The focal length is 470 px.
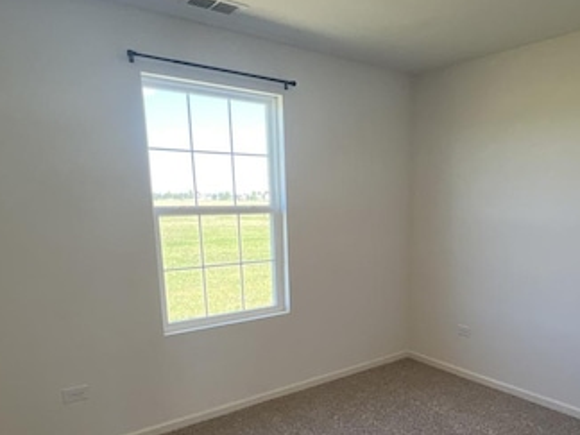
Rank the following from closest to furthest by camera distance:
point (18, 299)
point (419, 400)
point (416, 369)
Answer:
point (18, 299) < point (419, 400) < point (416, 369)

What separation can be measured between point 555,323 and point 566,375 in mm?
366

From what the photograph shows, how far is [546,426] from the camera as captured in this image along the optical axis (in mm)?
2631

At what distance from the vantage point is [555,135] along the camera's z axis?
2958 mm

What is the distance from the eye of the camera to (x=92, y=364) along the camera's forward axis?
9.10 feet

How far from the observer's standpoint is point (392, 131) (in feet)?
12.9

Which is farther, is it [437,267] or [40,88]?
[437,267]

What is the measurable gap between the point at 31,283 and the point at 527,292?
305cm

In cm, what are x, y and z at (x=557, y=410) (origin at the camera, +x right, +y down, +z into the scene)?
(186, 134, 284)

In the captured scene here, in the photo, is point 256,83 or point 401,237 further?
point 401,237

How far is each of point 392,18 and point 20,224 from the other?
7.39 feet

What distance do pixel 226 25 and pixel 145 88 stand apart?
1.99 ft

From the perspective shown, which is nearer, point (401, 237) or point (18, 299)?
point (18, 299)

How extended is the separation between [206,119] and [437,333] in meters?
2.46

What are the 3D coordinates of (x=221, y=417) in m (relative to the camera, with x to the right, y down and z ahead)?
(-0.45, 1.37, 3.12)

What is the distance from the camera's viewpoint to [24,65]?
105 inches

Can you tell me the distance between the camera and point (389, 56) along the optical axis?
139 inches

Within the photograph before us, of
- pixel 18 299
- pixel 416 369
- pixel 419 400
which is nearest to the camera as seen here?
pixel 18 299

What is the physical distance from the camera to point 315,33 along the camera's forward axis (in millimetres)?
3154

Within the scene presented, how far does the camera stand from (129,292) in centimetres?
289

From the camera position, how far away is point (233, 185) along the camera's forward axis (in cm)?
331

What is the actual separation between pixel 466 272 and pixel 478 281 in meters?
0.14

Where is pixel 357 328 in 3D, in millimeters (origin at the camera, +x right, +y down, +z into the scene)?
(575, 943, 3802)
